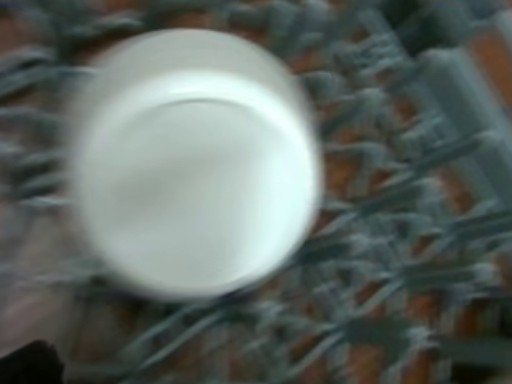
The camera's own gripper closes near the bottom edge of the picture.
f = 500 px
Along the gripper frame's vertical axis, how far is the white bowl at 197,155 from where the gripper points? (in cm)

Up 0.6 centimeters

Is the white bowl at 197,155 still farther away than 6 centimeters along the line the tool tip is pointing?

Yes

How far does the white bowl at 197,155 sit to either side of the jaws? (in cm)

Left 3.8 centimeters

